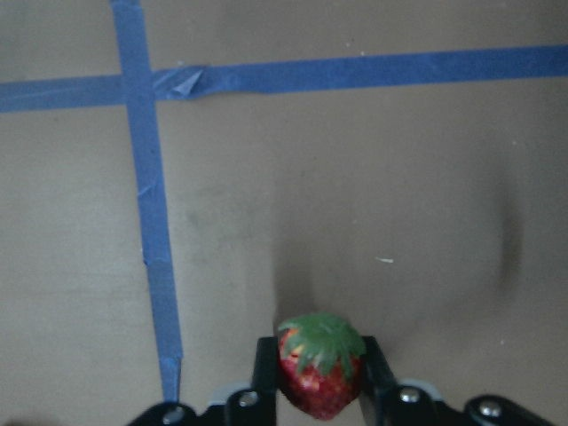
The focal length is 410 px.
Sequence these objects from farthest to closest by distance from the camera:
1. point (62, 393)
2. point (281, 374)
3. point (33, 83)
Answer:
1. point (62, 393)
2. point (33, 83)
3. point (281, 374)

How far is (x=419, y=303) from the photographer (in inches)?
6.73

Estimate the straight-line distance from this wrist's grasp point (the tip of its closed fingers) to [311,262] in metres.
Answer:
0.039

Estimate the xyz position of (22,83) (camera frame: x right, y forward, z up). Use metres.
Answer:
(-0.102, 0.159, 0.051)

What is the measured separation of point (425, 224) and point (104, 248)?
131 millimetres

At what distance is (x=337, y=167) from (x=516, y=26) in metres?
0.084

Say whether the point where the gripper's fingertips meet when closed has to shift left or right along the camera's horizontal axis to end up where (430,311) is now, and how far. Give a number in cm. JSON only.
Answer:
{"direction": "right", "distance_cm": 4.8}

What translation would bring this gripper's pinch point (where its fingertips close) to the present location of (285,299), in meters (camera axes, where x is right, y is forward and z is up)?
(-0.012, 0.011, 0.022)

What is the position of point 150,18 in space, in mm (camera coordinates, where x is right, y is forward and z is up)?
(-51, 155, 74)

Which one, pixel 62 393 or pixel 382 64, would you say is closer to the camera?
pixel 382 64

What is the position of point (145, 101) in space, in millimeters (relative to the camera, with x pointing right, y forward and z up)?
(-54, 160, 44)

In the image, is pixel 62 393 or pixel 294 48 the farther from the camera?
pixel 62 393

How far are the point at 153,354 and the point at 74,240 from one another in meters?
0.058

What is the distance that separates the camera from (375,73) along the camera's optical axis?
157mm

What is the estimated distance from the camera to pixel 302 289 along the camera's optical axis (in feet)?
0.561

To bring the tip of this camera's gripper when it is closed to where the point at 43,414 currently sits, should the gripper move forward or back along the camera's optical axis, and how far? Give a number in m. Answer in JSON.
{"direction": "forward", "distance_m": 0.022}

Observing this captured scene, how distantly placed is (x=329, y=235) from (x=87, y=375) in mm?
122

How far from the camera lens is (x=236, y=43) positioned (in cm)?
15.5

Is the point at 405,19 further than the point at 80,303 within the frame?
No

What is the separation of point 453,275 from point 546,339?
50mm

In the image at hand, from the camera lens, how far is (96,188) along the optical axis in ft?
0.543

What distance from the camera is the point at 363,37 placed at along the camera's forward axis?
6.08 inches

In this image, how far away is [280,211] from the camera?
16.6 centimetres

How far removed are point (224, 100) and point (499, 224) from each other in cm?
12.0

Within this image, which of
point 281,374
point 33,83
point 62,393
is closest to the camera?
point 281,374

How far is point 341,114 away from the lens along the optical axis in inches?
6.27

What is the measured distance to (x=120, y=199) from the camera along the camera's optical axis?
166mm
